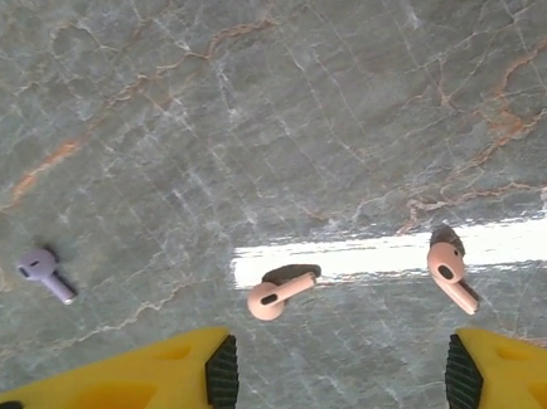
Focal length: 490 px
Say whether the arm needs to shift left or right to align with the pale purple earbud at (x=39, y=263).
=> left
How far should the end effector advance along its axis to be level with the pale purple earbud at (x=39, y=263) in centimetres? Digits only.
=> 12.4
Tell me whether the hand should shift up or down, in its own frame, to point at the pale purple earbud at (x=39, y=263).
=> down
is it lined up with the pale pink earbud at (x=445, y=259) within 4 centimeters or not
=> No
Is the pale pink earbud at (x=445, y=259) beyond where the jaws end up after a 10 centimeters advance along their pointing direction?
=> No
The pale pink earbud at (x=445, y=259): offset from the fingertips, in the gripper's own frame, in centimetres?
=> right 3.8, down 3.8 and forward 7.8
